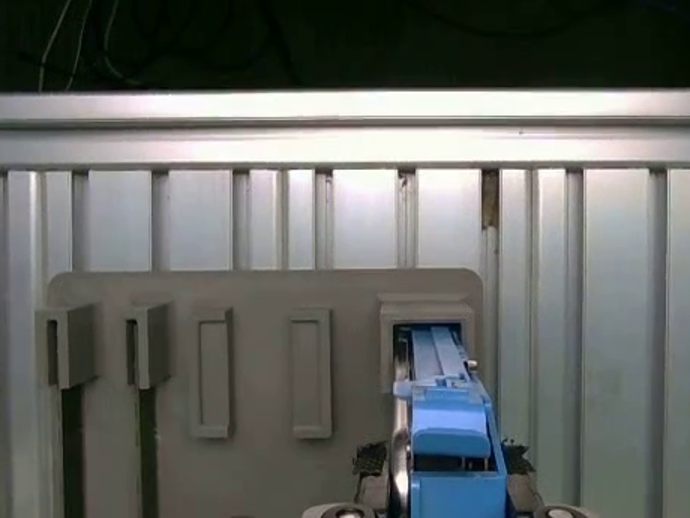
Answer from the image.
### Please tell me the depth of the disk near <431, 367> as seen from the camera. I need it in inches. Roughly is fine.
Depth: 8 inches.

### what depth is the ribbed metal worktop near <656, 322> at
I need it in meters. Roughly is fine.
Maybe 0.27 meters.

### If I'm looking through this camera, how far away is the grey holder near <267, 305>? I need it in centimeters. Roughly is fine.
Close to 28 centimeters.

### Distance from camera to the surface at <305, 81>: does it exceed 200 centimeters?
no

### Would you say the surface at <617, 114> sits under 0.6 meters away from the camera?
yes

